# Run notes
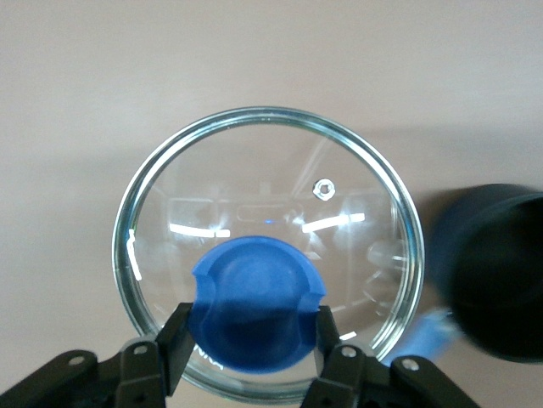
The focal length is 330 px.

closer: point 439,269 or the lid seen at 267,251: The lid seen at 267,251.
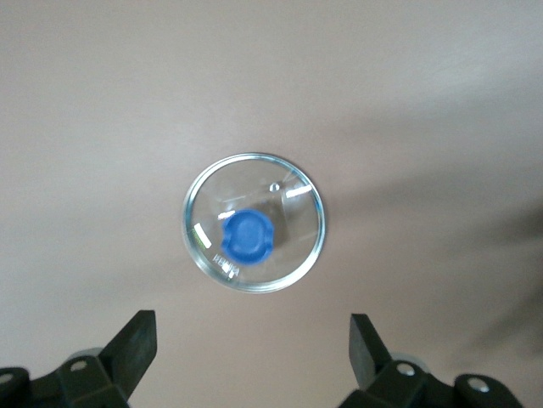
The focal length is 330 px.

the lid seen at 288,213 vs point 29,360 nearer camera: The lid seen at 288,213.
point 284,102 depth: 37.2 centimeters.
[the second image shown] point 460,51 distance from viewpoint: 34.9 centimeters.
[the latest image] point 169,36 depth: 36.4 centimeters.
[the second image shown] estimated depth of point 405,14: 34.5 centimeters.
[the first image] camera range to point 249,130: 35.0 centimeters.
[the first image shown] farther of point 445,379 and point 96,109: Point 96,109.
